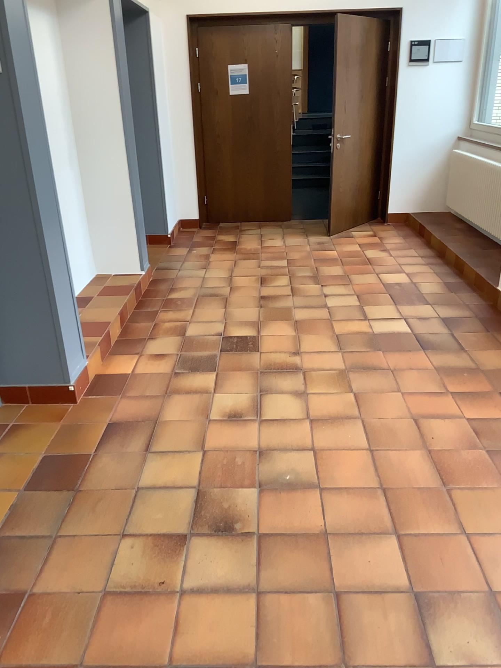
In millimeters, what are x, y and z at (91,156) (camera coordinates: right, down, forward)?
(-1216, -1309, 4277)

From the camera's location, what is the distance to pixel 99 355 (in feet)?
11.1

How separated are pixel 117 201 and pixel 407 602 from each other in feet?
11.9

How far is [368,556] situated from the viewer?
6.27ft

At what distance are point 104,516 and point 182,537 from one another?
1.10ft

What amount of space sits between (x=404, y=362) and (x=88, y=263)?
2.60 meters

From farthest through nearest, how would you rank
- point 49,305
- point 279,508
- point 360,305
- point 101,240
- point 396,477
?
point 101,240, point 360,305, point 49,305, point 396,477, point 279,508

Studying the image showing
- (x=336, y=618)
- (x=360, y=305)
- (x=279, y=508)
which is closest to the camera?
(x=336, y=618)

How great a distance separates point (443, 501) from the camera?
215 cm

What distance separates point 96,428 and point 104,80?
8.76 feet

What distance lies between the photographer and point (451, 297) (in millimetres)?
4191

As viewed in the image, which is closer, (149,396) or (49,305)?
(49,305)

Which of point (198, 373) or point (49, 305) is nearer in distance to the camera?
point (49, 305)

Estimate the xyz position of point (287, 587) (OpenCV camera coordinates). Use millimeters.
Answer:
(122, 843, 1800)

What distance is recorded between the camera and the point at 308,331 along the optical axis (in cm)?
368

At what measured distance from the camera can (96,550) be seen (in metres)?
1.97

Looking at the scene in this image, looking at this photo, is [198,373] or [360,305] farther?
[360,305]

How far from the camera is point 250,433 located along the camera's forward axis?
2.63 m

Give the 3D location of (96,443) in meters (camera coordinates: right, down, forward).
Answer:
(-0.71, 0.54, 2.58)

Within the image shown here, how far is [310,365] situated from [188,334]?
35.7 inches

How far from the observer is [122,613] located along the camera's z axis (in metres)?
1.73

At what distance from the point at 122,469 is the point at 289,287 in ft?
8.10

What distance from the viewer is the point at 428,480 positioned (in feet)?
7.45
